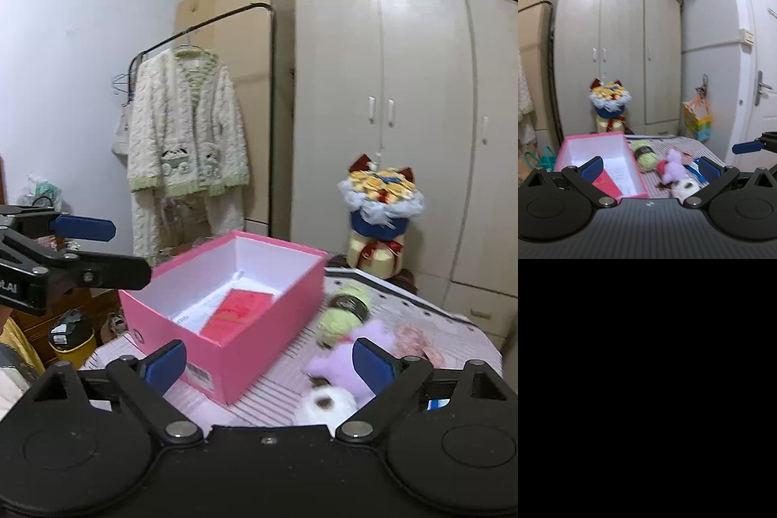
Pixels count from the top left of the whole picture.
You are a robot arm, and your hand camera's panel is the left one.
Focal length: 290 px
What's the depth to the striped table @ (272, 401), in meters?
0.352 meters or so.
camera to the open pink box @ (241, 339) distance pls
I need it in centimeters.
Roughly 32.2 centimeters from the viewpoint.
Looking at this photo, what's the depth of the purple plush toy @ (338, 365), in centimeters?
It's 31.6 centimeters away.
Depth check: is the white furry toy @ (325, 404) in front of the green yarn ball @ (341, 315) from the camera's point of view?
yes
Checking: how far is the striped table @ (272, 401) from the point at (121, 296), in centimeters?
25.9 centimeters
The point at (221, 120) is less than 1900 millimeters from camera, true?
yes
